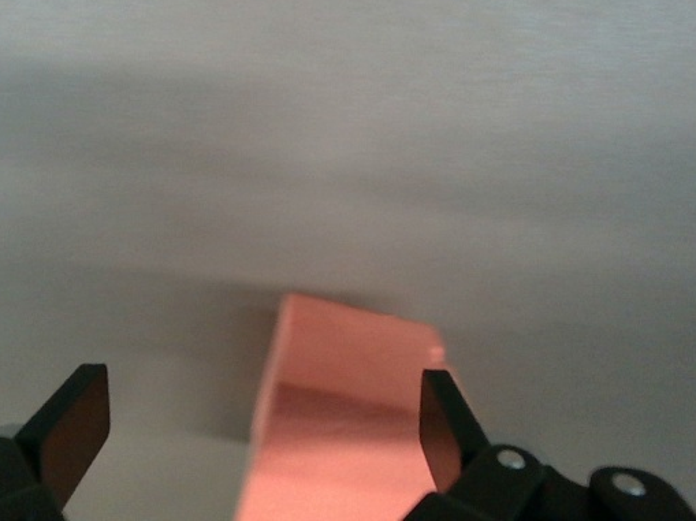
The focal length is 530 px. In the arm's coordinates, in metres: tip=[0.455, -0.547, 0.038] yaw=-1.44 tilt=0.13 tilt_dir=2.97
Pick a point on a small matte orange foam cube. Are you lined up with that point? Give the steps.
Small matte orange foam cube: pixel (341, 420)
Where the gripper would land: (265, 399)
Offset right in the picture ≈ 0.023 m
Offset up in the picture ≈ 0.003 m
Picture right, in the arm's axes = (cos(yaw), sin(yaw)) = (cos(-1.44), sin(-1.44)) = (0.130, -0.991)
Picture up, in the arm's axes = (-sin(yaw), cos(yaw)) = (0.991, 0.130)
Move = offset right * picture right + offset up * picture up = 0.023 * (0.130, -0.991) + 0.003 * (0.991, 0.130) = (0.006, -0.022) m
Target = tip + move = (0.455, -0.547) + (0.006, -0.022) = (0.461, -0.569) m
Length of the move = sqrt(0.006^2 + (-0.022)^2) = 0.023 m
Lined up (within 0.02 m)? 0.023 >= 0.02, so no
